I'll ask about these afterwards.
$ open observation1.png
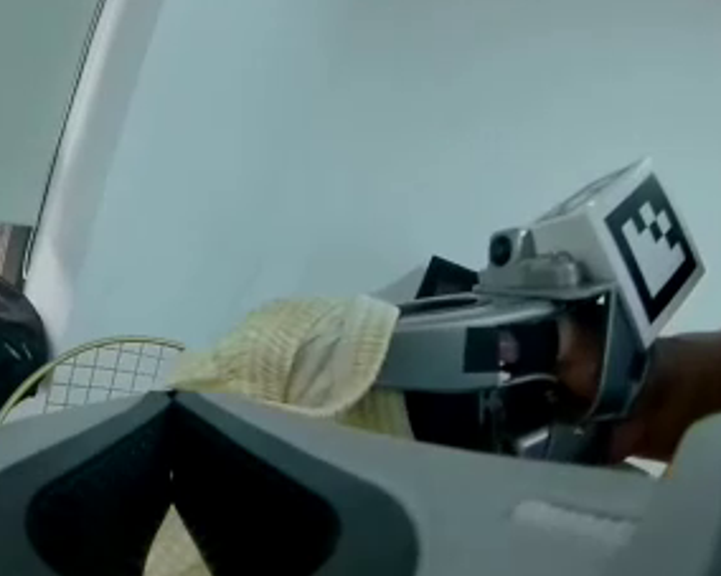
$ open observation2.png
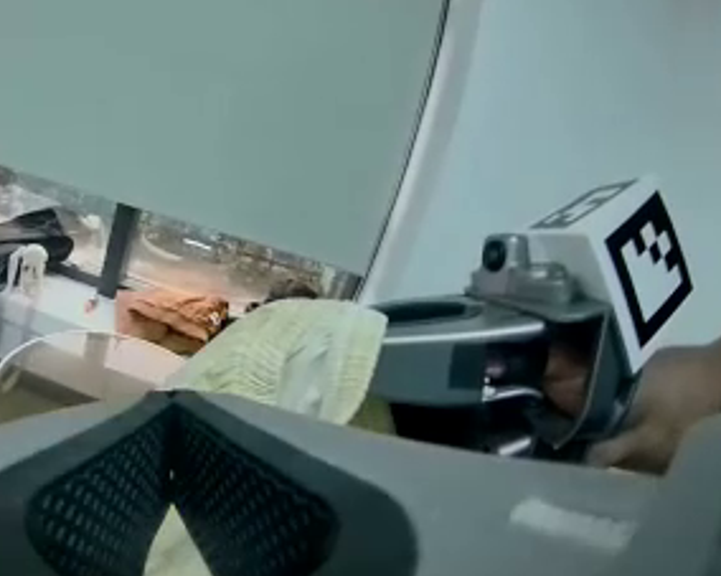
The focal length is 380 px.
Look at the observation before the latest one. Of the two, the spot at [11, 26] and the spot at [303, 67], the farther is the spot at [303, 67].
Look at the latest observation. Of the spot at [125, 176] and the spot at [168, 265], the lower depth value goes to the spot at [125, 176].
